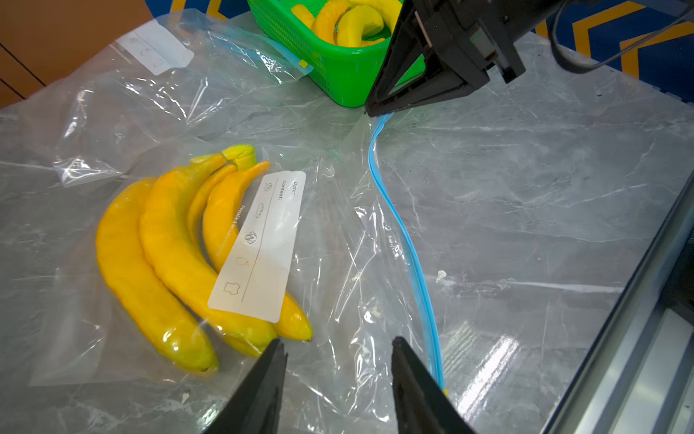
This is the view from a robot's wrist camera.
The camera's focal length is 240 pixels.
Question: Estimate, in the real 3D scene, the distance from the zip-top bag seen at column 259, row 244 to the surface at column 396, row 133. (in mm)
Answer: 227

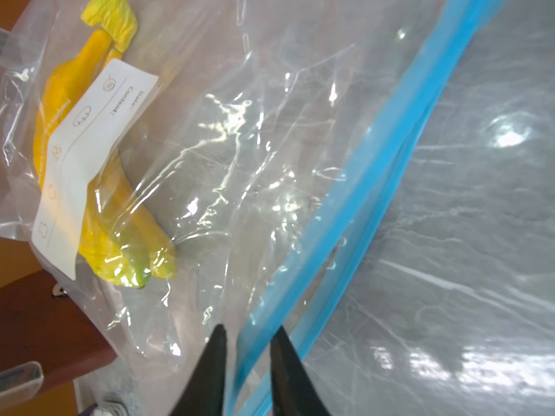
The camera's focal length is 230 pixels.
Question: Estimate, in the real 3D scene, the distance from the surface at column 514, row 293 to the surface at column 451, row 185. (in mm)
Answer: 41

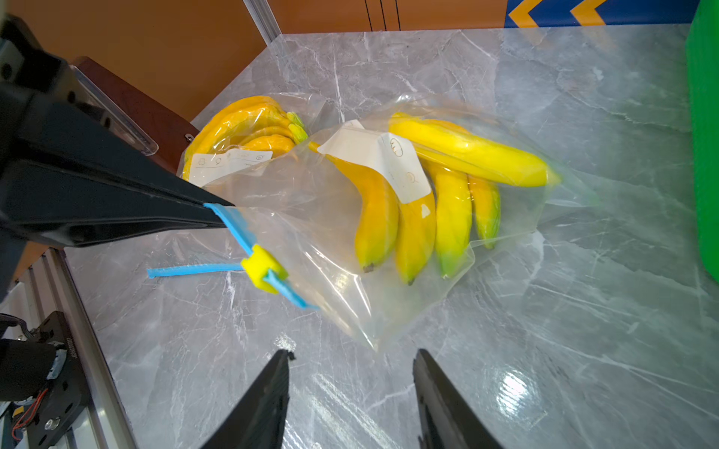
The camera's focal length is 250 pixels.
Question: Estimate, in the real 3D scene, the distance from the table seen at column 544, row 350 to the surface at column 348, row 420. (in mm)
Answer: 167

